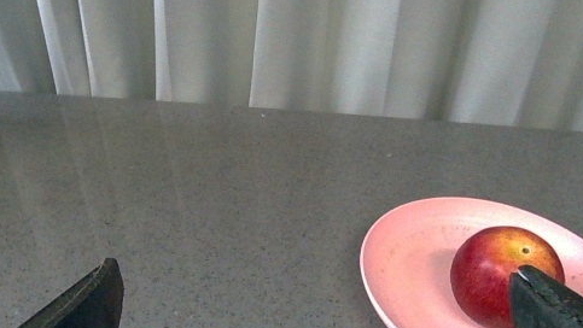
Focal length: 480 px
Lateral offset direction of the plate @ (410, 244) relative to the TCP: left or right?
right
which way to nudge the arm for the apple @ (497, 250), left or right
right
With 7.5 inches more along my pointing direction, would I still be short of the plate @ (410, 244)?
Yes.
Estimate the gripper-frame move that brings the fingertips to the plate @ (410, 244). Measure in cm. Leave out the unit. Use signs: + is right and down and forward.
[13.2, 22.1, 29.7]
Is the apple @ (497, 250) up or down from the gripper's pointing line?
down
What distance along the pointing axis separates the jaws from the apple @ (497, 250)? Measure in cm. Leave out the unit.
21.0
